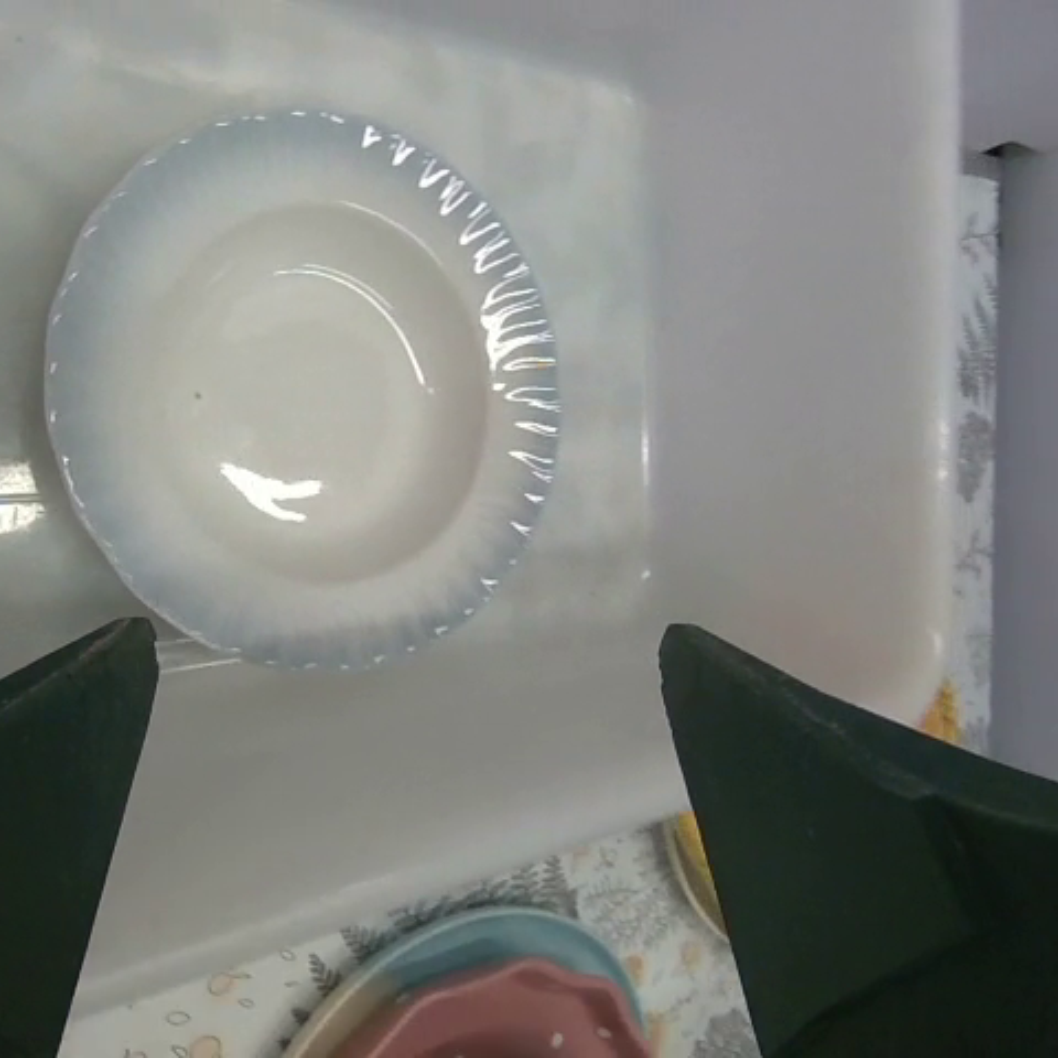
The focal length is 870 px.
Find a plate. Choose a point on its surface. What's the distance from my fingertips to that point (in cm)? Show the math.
Where the fingertips would meet: pixel (406, 641), depth ≈ 14.9 cm
Plate: pixel (303, 391), depth ≈ 31.7 cm
Ahead = object depth − fingertip depth = 31.7 − 14.9 = 16.8 cm
Right of the fingertips ≈ -4.0 cm
Down from the fingertips ≈ -7.1 cm
Distance = √(ahead² + right² + down²) = √(16.8² + (-4.0)² + (-7.1)²) = 18.7 cm
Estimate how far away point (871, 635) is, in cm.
32.3
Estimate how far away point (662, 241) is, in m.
0.382
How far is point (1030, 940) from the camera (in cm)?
6.1
